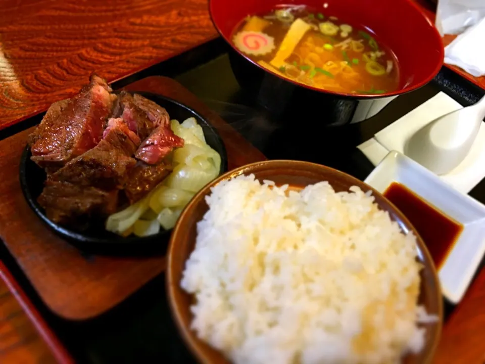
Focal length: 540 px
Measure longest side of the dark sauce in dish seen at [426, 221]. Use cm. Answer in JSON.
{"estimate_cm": 5.0}
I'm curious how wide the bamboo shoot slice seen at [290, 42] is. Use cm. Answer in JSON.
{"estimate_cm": 1.0}
